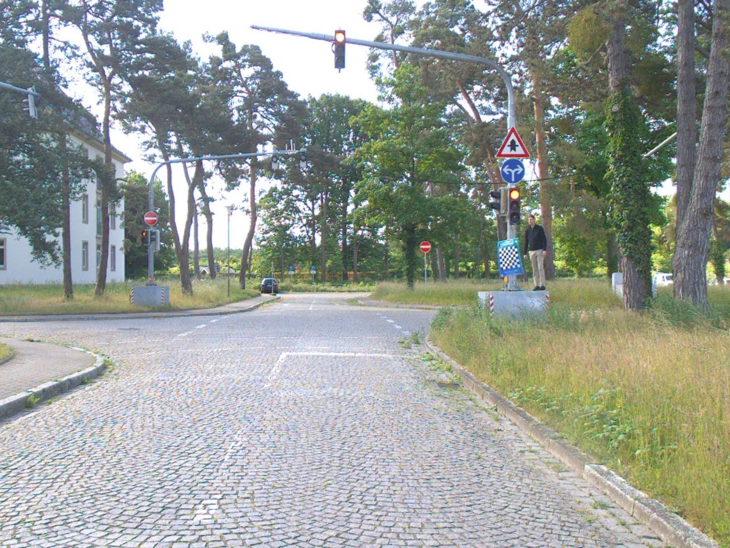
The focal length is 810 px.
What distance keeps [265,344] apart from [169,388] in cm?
722

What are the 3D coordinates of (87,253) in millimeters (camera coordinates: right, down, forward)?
(-21954, -1541, 63766)

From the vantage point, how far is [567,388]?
959 cm

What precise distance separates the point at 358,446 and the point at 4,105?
29.0 m

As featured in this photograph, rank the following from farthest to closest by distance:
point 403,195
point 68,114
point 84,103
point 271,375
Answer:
1. point 403,195
2. point 84,103
3. point 68,114
4. point 271,375

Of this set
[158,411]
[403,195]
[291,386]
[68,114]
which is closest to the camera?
[158,411]

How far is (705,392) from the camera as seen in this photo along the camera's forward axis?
648 centimetres

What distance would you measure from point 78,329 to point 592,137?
3202cm

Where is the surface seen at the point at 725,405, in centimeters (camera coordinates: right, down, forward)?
(267, 93, 612)

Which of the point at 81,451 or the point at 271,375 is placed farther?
the point at 271,375

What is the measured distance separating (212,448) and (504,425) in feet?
11.7

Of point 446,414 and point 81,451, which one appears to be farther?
point 446,414

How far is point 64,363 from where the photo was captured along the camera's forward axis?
47.4 ft

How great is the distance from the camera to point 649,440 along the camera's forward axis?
22.3ft

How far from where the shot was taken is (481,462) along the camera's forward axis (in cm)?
711

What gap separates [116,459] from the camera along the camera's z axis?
6905 mm

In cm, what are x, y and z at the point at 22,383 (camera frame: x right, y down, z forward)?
(-486, 148, 1140)

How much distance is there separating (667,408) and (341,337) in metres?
13.9

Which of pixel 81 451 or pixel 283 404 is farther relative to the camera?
pixel 283 404

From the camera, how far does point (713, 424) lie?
6.11 m

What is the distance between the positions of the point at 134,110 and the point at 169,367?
2534cm

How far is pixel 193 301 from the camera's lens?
41448 mm

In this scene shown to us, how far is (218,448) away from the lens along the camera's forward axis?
7254 mm
